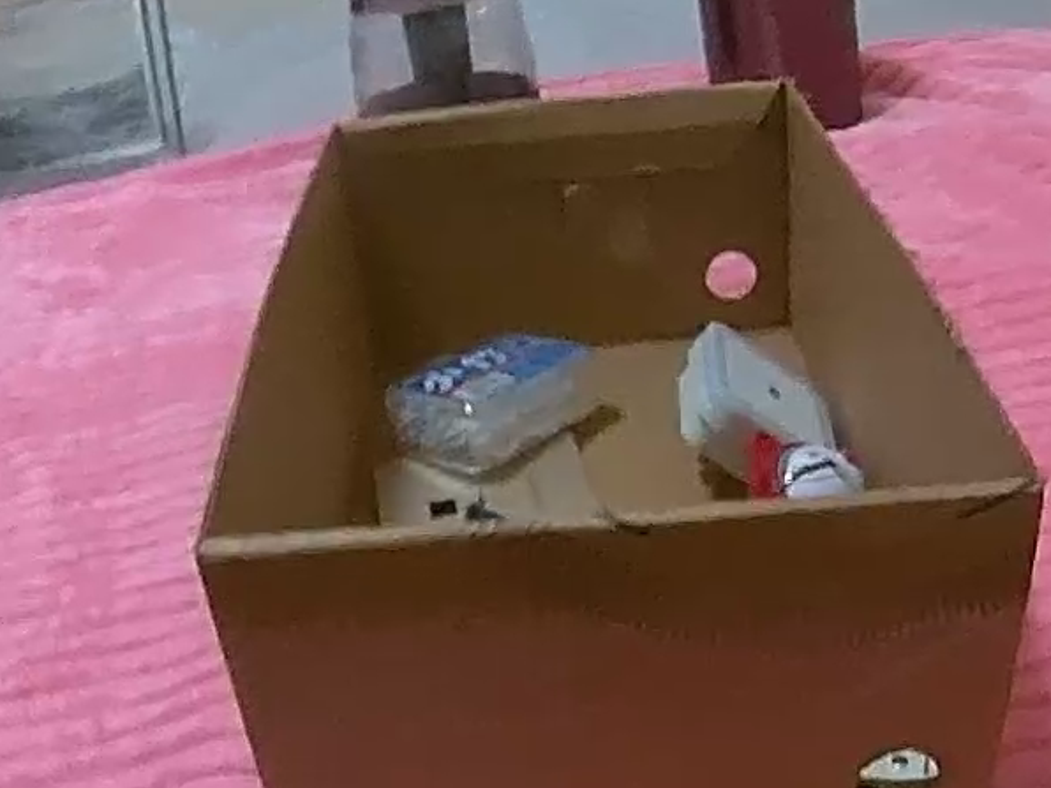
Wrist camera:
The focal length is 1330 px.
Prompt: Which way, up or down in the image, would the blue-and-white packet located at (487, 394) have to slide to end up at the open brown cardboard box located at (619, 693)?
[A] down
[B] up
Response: A

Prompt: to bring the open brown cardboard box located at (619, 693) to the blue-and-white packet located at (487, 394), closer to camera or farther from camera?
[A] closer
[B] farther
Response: B

